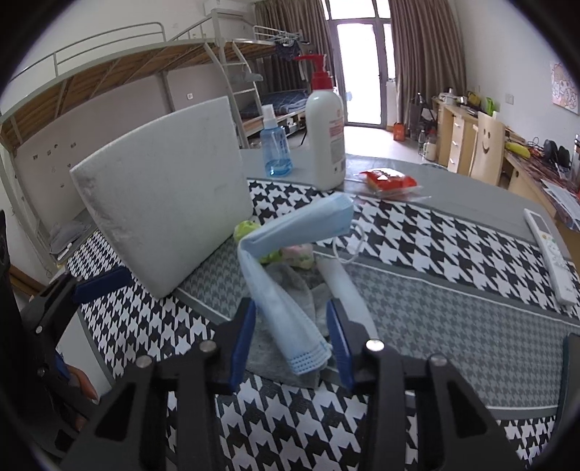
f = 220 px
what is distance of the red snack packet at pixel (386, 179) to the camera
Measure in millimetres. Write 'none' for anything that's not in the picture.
285

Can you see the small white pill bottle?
No

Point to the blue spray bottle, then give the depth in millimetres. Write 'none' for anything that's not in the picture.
(276, 145), 352 millimeters

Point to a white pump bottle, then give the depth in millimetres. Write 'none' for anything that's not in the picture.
(326, 127), 258 millimeters

